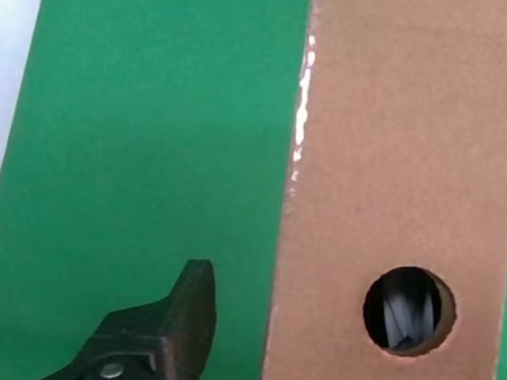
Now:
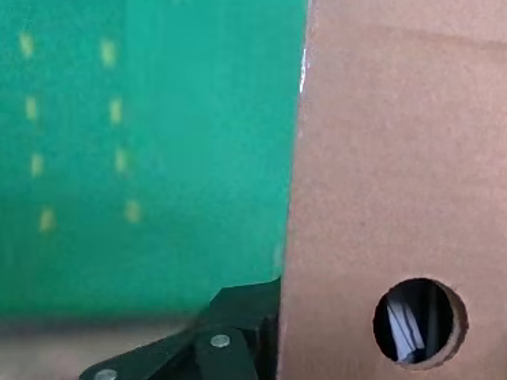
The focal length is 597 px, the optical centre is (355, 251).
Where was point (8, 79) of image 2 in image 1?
[264, 198]
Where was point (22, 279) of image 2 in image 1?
out of view
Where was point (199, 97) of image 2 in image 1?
out of view
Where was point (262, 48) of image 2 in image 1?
out of view
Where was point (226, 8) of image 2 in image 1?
out of view
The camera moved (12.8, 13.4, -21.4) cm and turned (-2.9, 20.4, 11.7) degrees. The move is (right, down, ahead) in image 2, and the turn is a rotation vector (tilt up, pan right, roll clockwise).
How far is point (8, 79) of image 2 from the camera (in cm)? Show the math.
Same point in image 1: (264, 198)
Lens distortion: small
With the camera's turn undone = (264, 198) rotated by (2.9, -20.4, -11.7) degrees = (9, 204)
Shift in y = 204 - 79 = 125 px
Pixels from centre = 204 - 251 = -47 px
Depth = (focal length * move down - pixels from centre * move ahead) / shift = (597 * 13.4 - (-47) * (-21.4)) / 125 = (7999.8 - 1005.8) / 125 = 6994 / 125 = 56.0 cm
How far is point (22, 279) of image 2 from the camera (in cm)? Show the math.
Same point in image 1: out of view, so can't triangulate
Depth ~ 55.5 cm
